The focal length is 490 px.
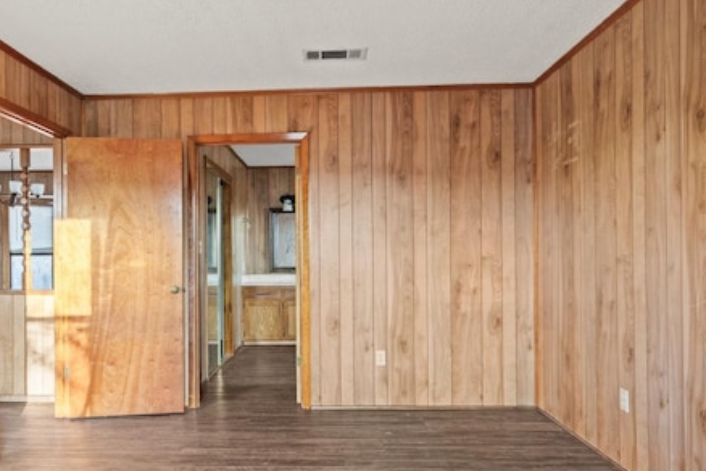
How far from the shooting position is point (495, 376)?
154 inches

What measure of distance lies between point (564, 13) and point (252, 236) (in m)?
4.95

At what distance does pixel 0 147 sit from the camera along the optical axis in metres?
3.79

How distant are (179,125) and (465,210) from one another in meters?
2.34

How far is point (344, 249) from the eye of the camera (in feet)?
12.7

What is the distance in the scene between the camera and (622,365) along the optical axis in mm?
2841

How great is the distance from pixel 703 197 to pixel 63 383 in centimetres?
397

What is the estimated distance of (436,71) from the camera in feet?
11.9

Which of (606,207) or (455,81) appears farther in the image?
(455,81)

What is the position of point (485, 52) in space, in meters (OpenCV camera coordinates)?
(0.84, -1.17, 3.32)

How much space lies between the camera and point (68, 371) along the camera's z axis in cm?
338

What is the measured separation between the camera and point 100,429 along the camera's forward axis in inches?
125

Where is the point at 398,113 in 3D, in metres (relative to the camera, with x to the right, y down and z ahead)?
(0.34, -0.94, 3.90)

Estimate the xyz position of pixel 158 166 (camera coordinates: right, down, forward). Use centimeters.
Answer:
(-147, -51, 357)

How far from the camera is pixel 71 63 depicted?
3120 millimetres

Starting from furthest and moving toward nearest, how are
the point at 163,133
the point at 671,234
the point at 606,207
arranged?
the point at 163,133 → the point at 606,207 → the point at 671,234

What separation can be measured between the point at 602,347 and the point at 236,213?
4.35 m

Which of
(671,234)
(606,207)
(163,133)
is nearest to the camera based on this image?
(671,234)

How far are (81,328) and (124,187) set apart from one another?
108 cm

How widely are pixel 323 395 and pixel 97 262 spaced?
78.3 inches

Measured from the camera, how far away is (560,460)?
2.94 meters

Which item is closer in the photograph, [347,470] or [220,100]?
[347,470]

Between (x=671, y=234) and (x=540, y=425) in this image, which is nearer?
(x=671, y=234)
